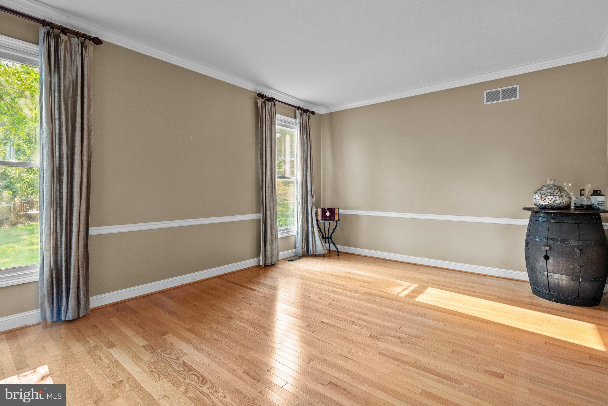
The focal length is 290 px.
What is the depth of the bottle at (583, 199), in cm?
309.0
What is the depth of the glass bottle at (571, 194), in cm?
328.0
